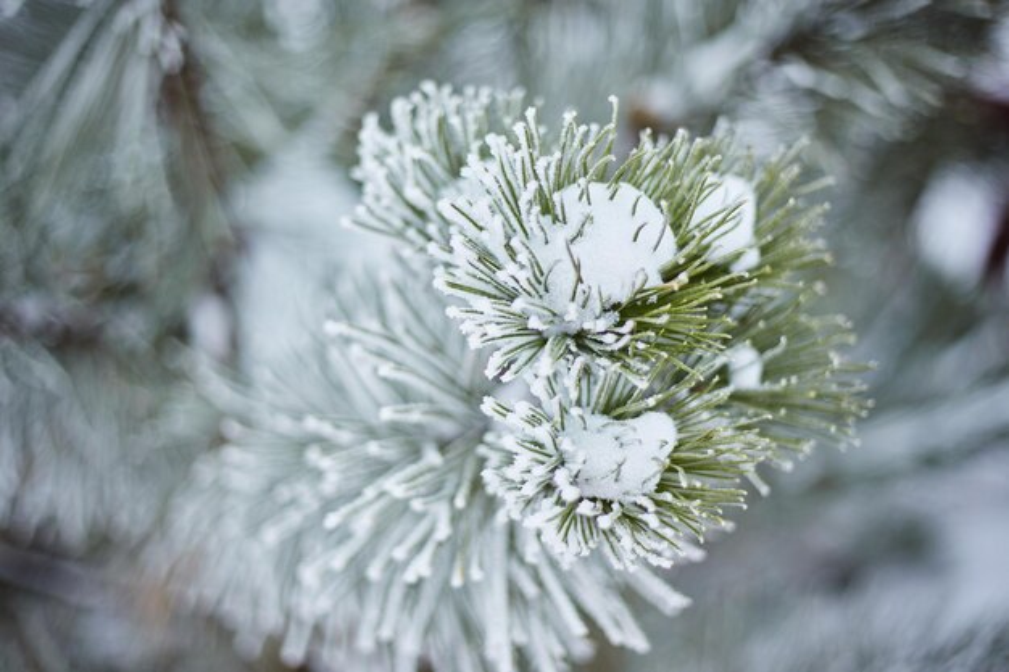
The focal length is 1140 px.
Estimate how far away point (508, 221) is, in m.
0.255
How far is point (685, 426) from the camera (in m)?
0.266
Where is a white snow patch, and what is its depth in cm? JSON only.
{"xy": [598, 253], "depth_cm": 25.3}
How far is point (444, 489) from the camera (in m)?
0.301
